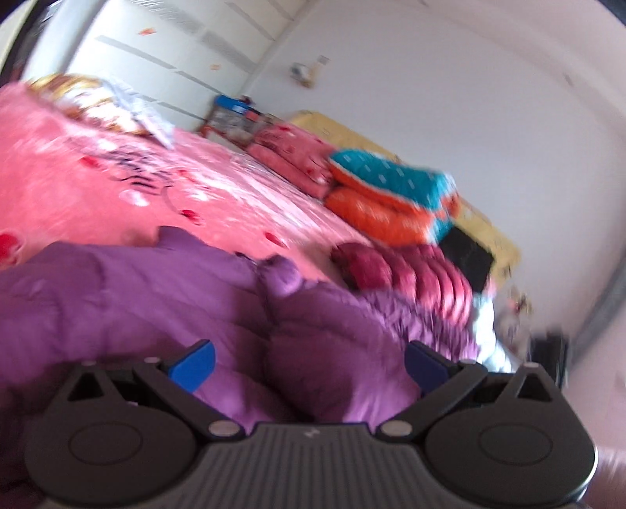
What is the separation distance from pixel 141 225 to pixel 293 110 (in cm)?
217.6

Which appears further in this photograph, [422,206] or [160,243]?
[422,206]

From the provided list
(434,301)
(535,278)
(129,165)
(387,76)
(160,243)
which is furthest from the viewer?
(387,76)

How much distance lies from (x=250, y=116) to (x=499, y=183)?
1947 mm

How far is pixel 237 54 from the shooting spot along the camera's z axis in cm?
191.2

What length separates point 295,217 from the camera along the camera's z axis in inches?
33.69

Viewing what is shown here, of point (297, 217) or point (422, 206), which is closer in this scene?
point (297, 217)

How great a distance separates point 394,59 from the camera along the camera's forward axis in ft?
5.533

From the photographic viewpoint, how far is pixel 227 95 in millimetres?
2194

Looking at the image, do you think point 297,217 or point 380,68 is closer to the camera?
point 297,217

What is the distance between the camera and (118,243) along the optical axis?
253 mm

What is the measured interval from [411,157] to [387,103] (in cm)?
45.1

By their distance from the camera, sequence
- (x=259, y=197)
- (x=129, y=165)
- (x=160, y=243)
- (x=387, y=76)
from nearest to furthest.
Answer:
(x=160, y=243), (x=129, y=165), (x=259, y=197), (x=387, y=76)

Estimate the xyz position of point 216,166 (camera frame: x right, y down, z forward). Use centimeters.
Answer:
(-29.8, -34.5, 84.5)

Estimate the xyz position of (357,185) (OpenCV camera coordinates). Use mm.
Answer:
(229, -443, 1374)

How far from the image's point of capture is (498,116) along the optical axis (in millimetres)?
1436

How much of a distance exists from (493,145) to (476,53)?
0.781 metres

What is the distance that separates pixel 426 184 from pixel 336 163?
0.495 meters

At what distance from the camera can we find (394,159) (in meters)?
1.769

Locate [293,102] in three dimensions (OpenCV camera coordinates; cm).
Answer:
(-14.3, -139.8, 207.5)

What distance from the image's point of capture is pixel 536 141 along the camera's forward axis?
132.6 cm

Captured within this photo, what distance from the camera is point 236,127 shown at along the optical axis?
203.2 cm

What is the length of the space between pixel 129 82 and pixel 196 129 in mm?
829
